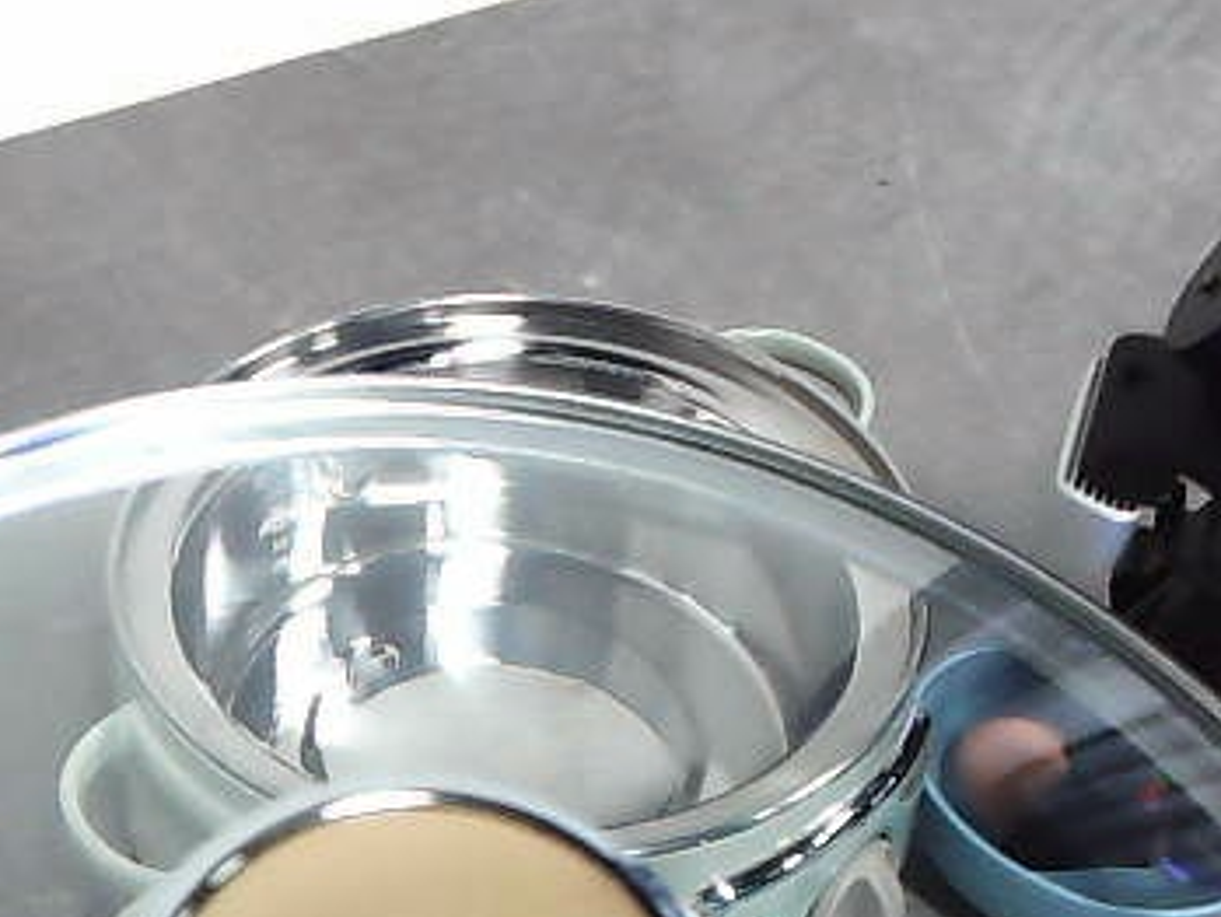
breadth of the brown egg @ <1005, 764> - 3.5cm
